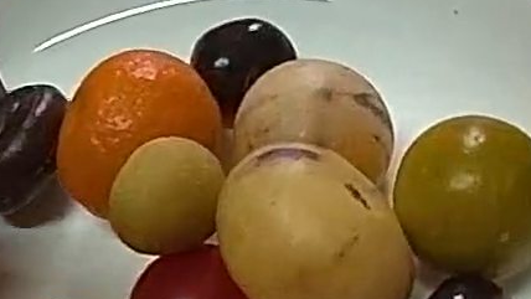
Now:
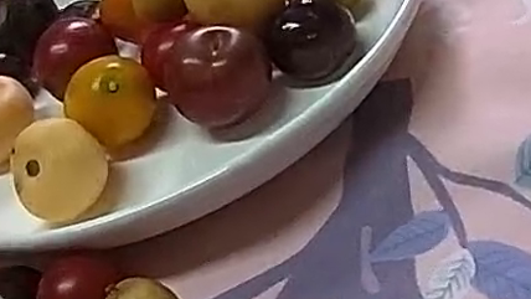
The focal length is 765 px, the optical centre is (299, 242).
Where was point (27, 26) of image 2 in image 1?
out of view
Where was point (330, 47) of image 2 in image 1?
out of view
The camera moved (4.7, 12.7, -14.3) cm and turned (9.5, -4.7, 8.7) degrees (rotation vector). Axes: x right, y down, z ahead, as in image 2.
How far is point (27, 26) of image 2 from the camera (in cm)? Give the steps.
Same point in image 1: out of view, so can't triangulate
Depth ≈ 36.6 cm
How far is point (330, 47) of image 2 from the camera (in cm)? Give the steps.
Same point in image 1: out of view, so can't triangulate
Depth ≈ 28.4 cm
